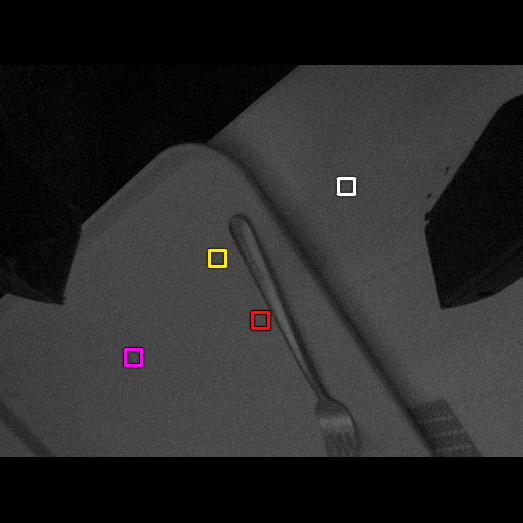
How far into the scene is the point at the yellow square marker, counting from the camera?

about 20.8 centimetres

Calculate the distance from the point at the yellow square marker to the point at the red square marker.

about 4.6 centimetres

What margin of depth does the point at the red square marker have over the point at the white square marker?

about 4.8 centimetres

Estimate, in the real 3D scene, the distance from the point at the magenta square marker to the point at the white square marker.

about 20.5 centimetres

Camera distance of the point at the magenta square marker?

about 27.3 centimetres

